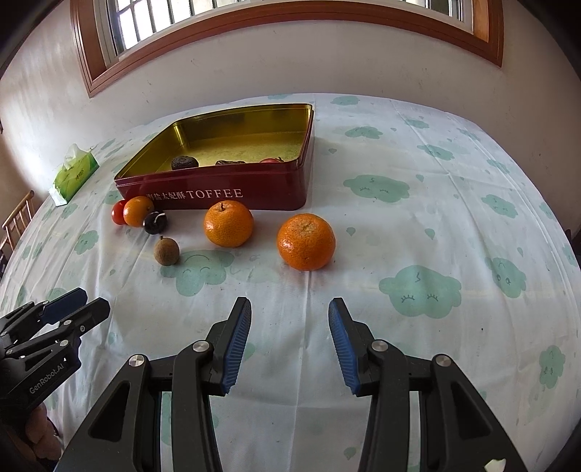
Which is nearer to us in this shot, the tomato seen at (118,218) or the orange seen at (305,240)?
The orange.
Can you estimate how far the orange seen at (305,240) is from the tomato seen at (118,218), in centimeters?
22.9 cm.
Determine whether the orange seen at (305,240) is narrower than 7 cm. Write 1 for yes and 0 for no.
1
